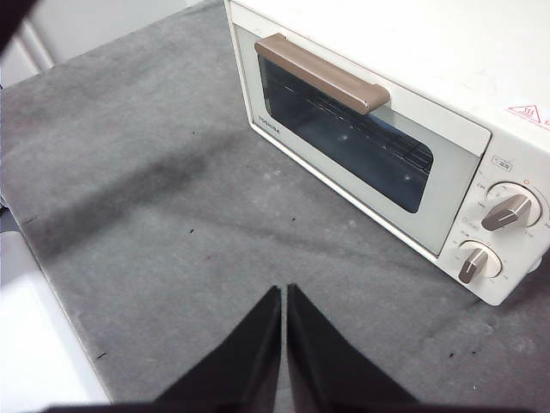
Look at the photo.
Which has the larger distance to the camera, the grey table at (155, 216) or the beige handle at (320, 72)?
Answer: the grey table
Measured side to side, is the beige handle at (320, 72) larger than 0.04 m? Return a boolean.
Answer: false
